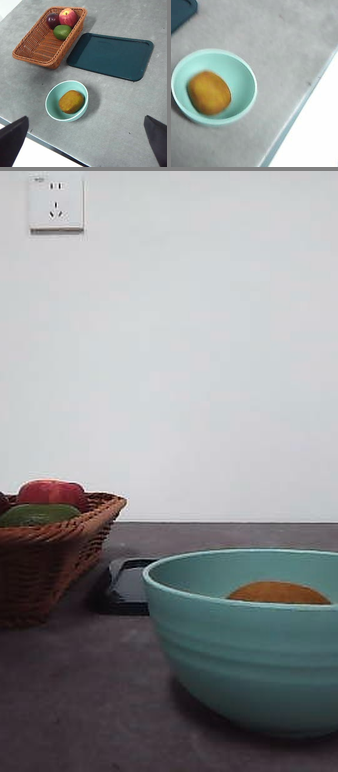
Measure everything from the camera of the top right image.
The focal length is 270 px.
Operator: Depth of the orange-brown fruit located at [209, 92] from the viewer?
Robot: In camera coordinates, the orange-brown fruit located at [209, 92] has a depth of 38.6 cm.
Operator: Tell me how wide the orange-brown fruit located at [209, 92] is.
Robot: Measured across, the orange-brown fruit located at [209, 92] comes to 5.8 cm.
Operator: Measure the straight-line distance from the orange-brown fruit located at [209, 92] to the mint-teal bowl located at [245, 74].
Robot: distance from the orange-brown fruit located at [209, 92] to the mint-teal bowl located at [245, 74] is roughly 6.7 cm
